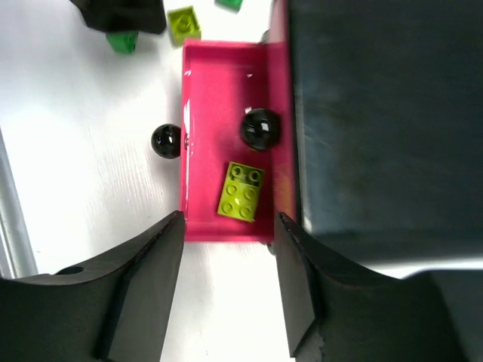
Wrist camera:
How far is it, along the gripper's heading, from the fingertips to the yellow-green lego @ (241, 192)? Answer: Roughly 7.8 centimetres.
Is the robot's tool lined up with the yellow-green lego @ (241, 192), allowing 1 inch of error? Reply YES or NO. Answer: NO.
